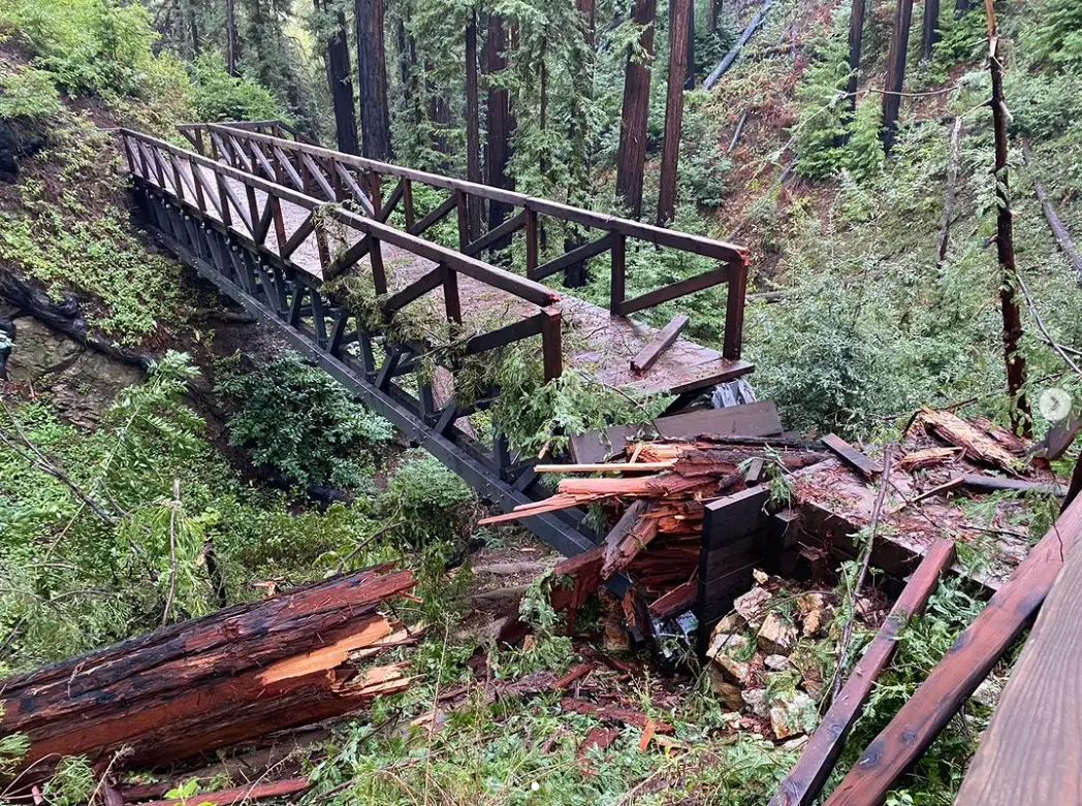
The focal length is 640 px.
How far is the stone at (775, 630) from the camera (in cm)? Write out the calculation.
Edges: (787, 617), (769, 653)
True size: about 20.6 cm
Size in pixels = sqrt((787 - 769)^2 + (653 - 617)^2) = 40 px
Depth = focal length * true size / size in pixels = 640 * 20.6 / 40 = 329.6 cm
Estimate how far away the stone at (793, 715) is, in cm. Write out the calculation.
Edges: (793, 690), (793, 737)
True size: about 21.1 cm
Size in pixels = 737 - 690 = 47 px
Depth = focal length * true size / size in pixels = 640 * 21.1 / 47 = 287.3 cm
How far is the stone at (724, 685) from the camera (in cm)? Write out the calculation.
Edges: (707, 666), (743, 708)
True size: about 28.4 cm
Size in pixels = sqrt((743 - 707)^2 + (708 - 666)^2) = 55 px
Depth = focal length * true size / size in pixels = 640 * 28.4 / 55 = 330.5 cm
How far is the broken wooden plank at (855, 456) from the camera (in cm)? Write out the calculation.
Edges: (822, 437), (879, 475)
True size: about 42.1 cm
Size in pixels = sqrt((879 - 822)^2 + (475 - 437)^2) = 69 px
Depth = focal length * true size / size in pixels = 640 * 42.1 / 69 = 390.5 cm
